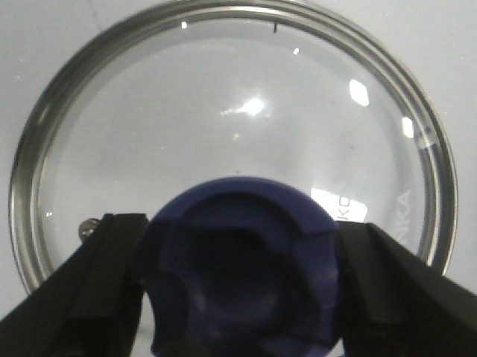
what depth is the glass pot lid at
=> It's 0.153 metres away.
